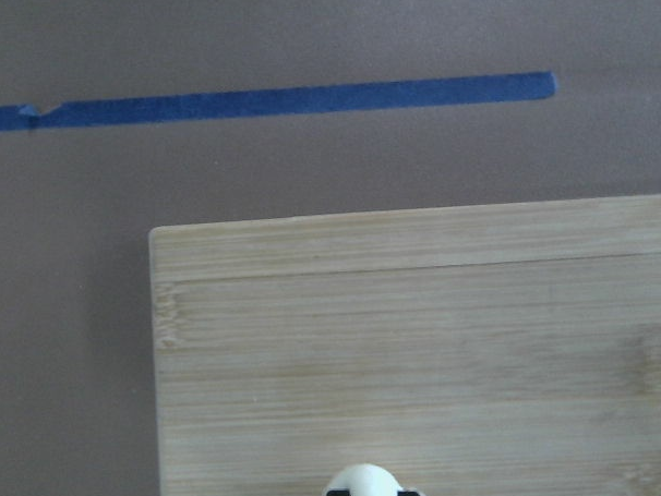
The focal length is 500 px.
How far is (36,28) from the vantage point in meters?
0.196

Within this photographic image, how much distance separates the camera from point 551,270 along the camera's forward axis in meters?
0.168

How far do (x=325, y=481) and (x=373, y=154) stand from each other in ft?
0.383

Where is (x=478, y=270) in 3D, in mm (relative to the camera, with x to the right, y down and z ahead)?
(50, 8, 169)

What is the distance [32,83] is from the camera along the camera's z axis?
0.195 metres

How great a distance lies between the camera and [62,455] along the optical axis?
0.192 m

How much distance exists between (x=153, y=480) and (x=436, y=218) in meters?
0.143

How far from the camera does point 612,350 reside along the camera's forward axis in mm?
166

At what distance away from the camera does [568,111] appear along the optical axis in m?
0.186

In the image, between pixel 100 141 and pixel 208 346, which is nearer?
pixel 208 346

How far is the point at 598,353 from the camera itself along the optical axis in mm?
166

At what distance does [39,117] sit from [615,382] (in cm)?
22.9

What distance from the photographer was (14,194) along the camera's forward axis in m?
0.195

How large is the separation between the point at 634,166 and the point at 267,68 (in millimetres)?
141

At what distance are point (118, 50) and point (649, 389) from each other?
0.225m

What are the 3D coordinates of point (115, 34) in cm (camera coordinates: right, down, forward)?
(-8.3, -8.2, 19.4)

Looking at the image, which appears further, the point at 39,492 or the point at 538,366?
the point at 39,492

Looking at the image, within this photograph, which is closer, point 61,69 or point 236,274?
point 236,274

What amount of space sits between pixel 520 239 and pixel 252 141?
0.103m

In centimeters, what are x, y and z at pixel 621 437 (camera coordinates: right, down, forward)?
(9.6, 6.3, 16.5)

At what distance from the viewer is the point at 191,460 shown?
17.2cm
